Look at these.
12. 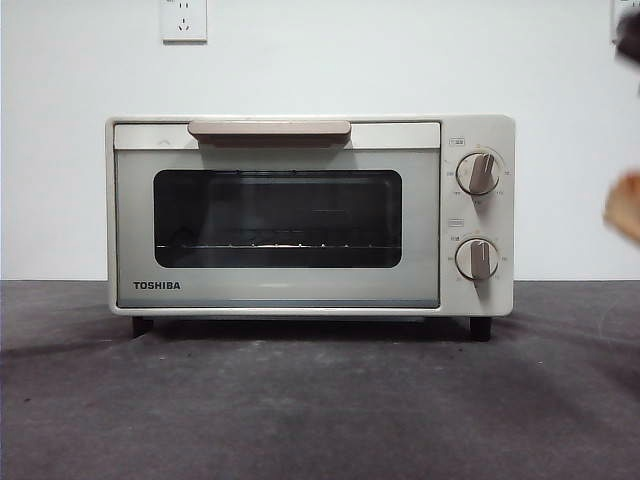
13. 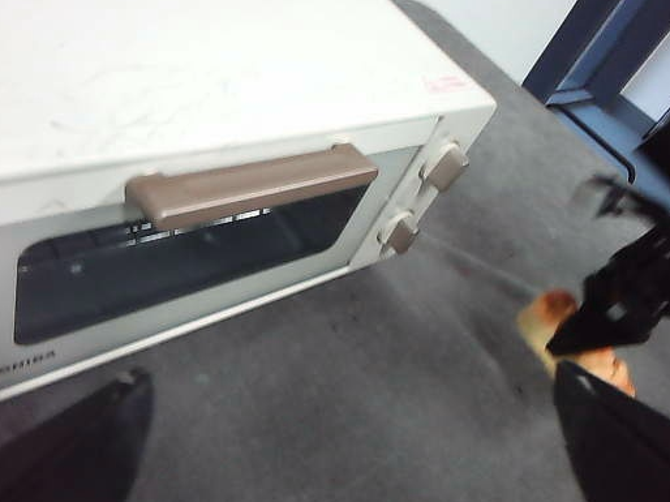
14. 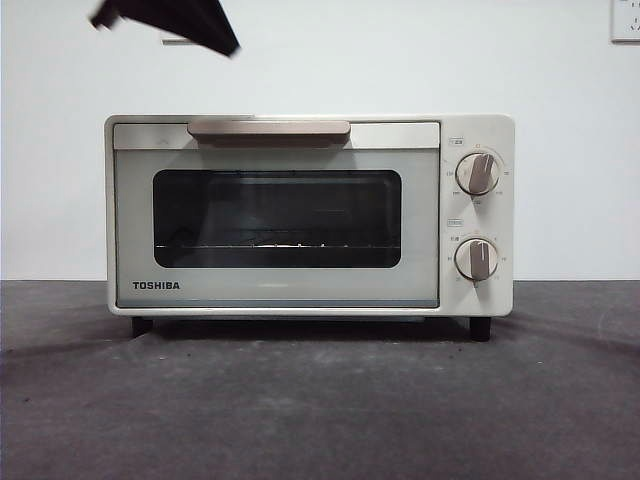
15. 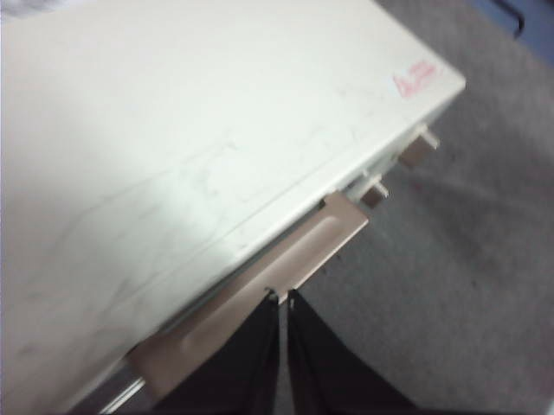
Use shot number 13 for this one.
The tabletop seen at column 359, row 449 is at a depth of 42.9 cm.
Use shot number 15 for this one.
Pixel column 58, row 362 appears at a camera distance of 14.0 cm.
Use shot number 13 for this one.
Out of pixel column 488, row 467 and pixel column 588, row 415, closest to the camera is pixel column 588, row 415.
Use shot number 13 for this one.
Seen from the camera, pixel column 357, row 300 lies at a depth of 52.6 cm.
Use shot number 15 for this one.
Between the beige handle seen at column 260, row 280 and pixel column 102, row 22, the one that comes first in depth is the beige handle seen at column 260, row 280.
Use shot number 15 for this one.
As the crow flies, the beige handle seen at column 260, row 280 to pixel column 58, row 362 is 8.5 cm.
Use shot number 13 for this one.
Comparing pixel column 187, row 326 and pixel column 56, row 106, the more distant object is pixel column 187, row 326.
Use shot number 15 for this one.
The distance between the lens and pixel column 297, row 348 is 9.0 cm.
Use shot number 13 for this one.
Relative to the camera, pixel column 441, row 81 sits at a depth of 40.5 cm.
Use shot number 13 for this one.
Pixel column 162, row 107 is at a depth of 27.4 cm.
